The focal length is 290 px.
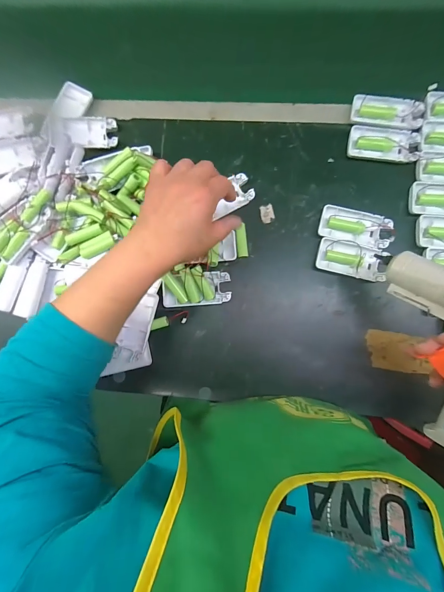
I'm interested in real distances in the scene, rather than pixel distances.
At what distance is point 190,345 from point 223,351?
1.84 inches

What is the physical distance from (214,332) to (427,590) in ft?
0.985

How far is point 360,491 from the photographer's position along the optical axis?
228 millimetres

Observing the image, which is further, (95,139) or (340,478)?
(95,139)

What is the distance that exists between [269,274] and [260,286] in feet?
0.067

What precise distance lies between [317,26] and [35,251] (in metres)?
0.595

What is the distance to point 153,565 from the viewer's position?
141 millimetres

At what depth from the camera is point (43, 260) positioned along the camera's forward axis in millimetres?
410

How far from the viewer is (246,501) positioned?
19.4 centimetres

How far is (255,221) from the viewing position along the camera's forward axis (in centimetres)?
42.3

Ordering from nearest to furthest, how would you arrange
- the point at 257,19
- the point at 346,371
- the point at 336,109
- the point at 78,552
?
the point at 78,552 < the point at 346,371 < the point at 336,109 < the point at 257,19

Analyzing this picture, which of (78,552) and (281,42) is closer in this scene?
(78,552)

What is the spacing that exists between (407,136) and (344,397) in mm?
380

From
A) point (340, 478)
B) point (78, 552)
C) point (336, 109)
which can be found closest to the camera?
point (78, 552)

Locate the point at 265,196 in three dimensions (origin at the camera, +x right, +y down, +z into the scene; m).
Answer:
(0.064, -0.148, 0.425)

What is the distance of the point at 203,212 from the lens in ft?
0.904

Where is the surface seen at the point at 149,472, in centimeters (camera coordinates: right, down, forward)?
(-5.6, 13.5, 22.0)

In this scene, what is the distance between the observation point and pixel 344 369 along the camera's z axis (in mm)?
386

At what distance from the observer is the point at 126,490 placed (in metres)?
0.203

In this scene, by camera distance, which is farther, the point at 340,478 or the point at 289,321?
the point at 289,321

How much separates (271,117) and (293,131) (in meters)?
0.040

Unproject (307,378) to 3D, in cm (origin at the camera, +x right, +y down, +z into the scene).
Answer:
(11.3, 11.0, 38.0)

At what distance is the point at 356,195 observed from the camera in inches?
16.52
